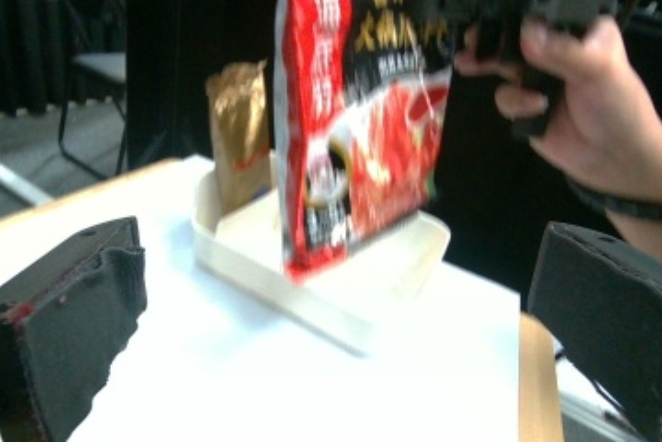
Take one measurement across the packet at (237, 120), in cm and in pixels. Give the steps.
Physical size ≈ 13.9 cm
Endpoints: (235, 63), (242, 204)
Apparent size = √((242 − 235)² + (204 − 63)²) = 141 px
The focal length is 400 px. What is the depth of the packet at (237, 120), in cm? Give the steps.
Depth = focal length × physical size / apparent size = 400 × 13.9 / 141 = 39.4 cm
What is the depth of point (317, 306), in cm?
35.0
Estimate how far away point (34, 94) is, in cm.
215.1
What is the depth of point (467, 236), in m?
0.660
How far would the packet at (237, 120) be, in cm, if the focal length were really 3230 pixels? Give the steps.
Depth = focal length × physical size / apparent size = 3230 × 13.9 / 141 = 318.4 cm
